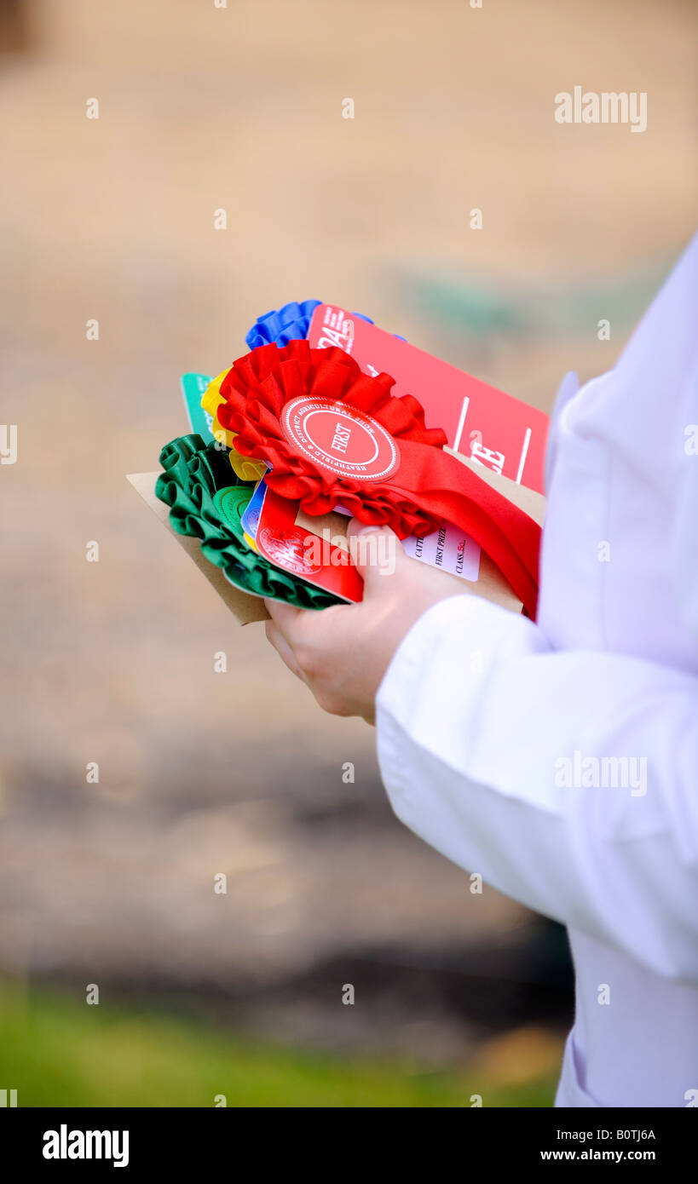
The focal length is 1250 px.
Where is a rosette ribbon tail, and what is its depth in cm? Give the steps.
Location: (474, 514)
Edge pixels: (400, 445), (536, 573)
Size in pixels = √((536 - 400)² + (573 - 445)²) = 187 px
Real size ≈ 8.9 cm
Depth = focal length × real size / size in pixels = 1250 × 8.9 / 187 = 59.5 cm
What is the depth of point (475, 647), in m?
0.476
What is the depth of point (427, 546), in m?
0.592
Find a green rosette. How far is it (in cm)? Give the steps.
Location: (219, 520)
Edge pixels: (164, 446), (300, 607)
Size in pixels = √((300 - 164)² + (607 - 446)²) = 211 px
Real size ≈ 10.0 cm
Depth = focal length × real size / size in pixels = 1250 × 10.0 / 211 = 59.2 cm
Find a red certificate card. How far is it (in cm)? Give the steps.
Location: (446, 397)
Edge pixels: (315, 309), (543, 463)
Size in pixels = √((543 - 315)² + (463 - 309)²) = 275 px
Real size ≈ 14.4 cm
Depth = focal length × real size / size in pixels = 1250 × 14.4 / 275 = 65.5 cm
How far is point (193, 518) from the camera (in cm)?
58.5
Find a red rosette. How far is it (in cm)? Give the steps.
Location: (366, 454)
Edge pixels: (229, 370), (537, 558)
Size in pixels = √((537 - 229)² + (558 - 370)²) = 361 px
Real size ≈ 17.4 cm
Depth = focal length × real size / size in pixels = 1250 × 17.4 / 361 = 60.2 cm
